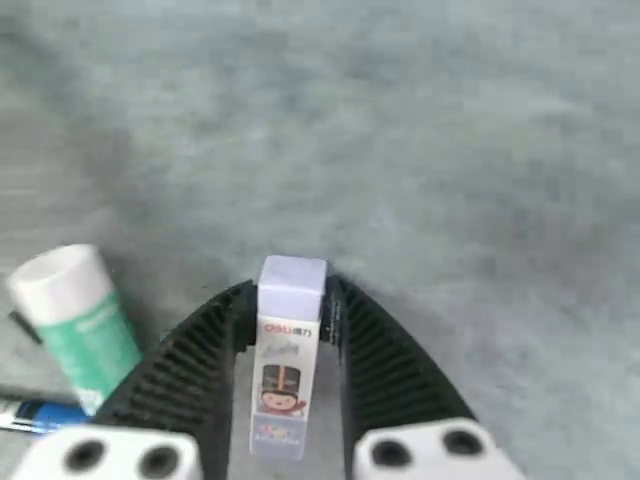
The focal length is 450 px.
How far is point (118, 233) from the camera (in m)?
0.120
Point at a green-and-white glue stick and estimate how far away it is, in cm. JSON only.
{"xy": [63, 290], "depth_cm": 10.8}
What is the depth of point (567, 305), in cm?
11.8
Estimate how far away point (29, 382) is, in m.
0.149
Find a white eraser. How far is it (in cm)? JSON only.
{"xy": [292, 282], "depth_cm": 11.1}
